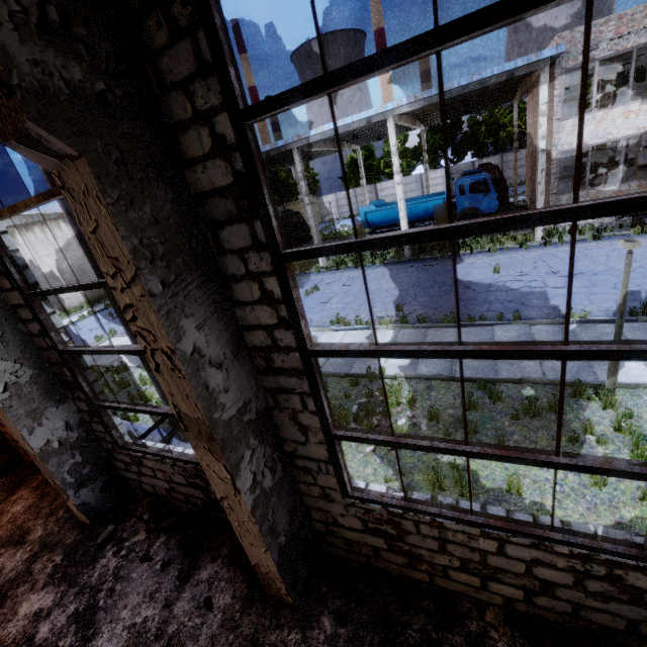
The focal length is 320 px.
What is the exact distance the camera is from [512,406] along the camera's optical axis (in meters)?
7.12

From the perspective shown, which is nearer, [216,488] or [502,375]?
[216,488]

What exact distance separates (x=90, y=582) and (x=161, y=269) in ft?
18.8

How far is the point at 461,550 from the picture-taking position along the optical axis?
357cm

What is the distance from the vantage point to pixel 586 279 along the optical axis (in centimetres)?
1188

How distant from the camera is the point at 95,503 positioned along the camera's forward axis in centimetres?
607

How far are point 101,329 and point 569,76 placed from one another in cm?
3457

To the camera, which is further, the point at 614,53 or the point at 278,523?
the point at 614,53

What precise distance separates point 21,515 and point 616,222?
1010 inches

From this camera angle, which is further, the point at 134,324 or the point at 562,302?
the point at 562,302

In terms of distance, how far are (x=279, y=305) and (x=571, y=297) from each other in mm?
11826

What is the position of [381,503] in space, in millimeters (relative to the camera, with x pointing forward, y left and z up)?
(3785, -680, -2111)

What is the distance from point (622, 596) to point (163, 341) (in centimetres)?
473

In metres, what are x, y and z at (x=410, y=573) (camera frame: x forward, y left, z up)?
(4.14, -1.12, -3.21)

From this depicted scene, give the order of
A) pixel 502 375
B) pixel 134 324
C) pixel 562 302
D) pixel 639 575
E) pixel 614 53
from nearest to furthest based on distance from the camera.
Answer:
pixel 134 324 → pixel 639 575 → pixel 502 375 → pixel 562 302 → pixel 614 53

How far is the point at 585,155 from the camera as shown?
34.7m

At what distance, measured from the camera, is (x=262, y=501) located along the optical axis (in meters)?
3.54

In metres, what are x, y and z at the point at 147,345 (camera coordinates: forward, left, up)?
(2.72, 1.48, -0.18)

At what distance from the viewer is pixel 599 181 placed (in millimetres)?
22078

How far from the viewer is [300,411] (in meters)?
3.56

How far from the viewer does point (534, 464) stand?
276 centimetres

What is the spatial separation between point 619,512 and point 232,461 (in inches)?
224

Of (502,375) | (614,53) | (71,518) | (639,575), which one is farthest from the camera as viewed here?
(614,53)
